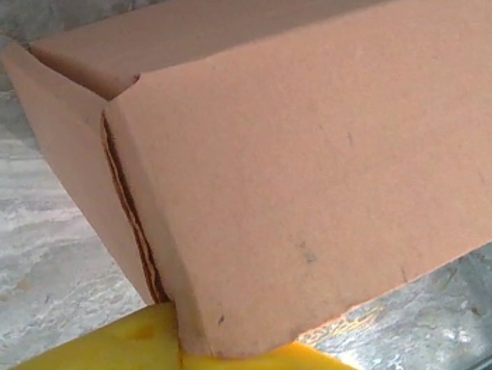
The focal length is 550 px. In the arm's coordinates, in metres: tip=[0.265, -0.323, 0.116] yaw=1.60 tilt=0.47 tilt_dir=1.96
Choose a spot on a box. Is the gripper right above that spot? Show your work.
Box: at (281, 142)
Spot straight below the gripper: (45, 159)
Offset right in the picture ≈ 0.013 m
Offset up in the picture ≈ 0.036 m
Picture right, in the arm's axes = (cos(yaw), sin(yaw)) = (cos(1.60), sin(1.60)) = (-0.029, 1.000)
Picture up, in the arm's axes = (-sin(yaw), cos(yaw)) = (-1.000, -0.029)
Move = offset right × picture right + offset up × picture up = 0.013 × (-0.029, 1.000) + 0.036 × (-1.000, -0.029) = (-0.036, 0.012) m
Goal = tip + move = (0.265, -0.323) + (-0.036, 0.012) = (0.229, -0.311) m
Length of the move = √((-0.036)² + 0.012²) = 0.038 m
Lined up (within 0.02 m)? 0.038 ≥ 0.02, so no
